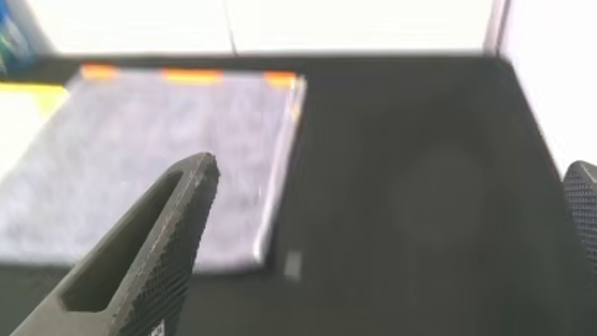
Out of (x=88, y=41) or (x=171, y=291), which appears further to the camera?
(x=88, y=41)

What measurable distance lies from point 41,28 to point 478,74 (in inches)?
27.25

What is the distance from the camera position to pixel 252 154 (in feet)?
1.915

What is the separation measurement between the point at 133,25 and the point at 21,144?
26.5 cm

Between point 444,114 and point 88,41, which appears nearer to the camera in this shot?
point 444,114

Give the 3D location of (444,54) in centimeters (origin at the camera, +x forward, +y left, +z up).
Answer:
(76.6, -24.2, 18.7)

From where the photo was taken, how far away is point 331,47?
78.0cm

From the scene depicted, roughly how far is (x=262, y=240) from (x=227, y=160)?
13.6cm

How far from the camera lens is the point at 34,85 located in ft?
2.476

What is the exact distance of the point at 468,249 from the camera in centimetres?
45.2

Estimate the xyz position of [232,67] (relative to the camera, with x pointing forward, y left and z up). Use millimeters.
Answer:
(765, 101, 156)

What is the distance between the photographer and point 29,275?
486 millimetres

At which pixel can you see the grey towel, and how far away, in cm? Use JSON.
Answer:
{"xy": [128, 157], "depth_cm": 59.6}

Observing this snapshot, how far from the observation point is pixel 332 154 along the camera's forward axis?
1.926ft

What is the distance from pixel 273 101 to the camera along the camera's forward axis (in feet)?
2.202

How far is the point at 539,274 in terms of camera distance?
42.0cm

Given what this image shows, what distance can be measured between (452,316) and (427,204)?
0.465 ft

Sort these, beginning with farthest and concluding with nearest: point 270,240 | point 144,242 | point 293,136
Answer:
point 293,136
point 270,240
point 144,242
